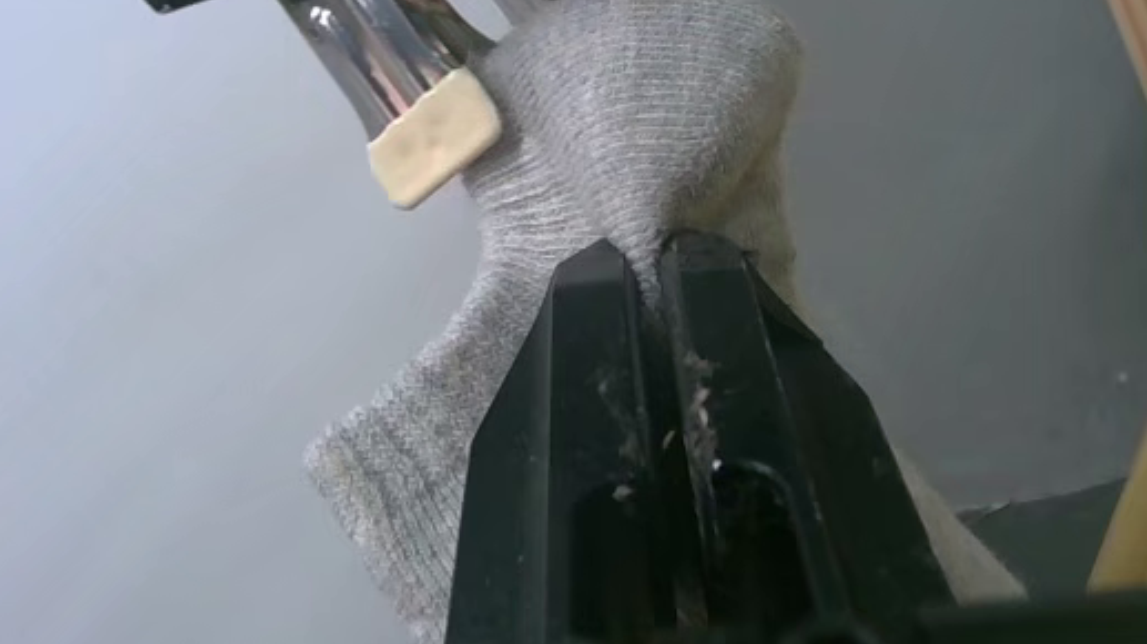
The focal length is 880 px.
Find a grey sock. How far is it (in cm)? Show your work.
Position in the image: (644, 96)
Edge pixels: (317, 483), (798, 45)
Apparent size = √((798 − 317)² + (483 − 45)²) = 651 px
Real size ≈ 8.2 cm
Distance = focal length × real size / apparent size = 880 × 8.2 / 651 = 11.1 cm
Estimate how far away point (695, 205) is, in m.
0.10
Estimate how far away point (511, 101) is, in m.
0.11
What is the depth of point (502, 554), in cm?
6.5
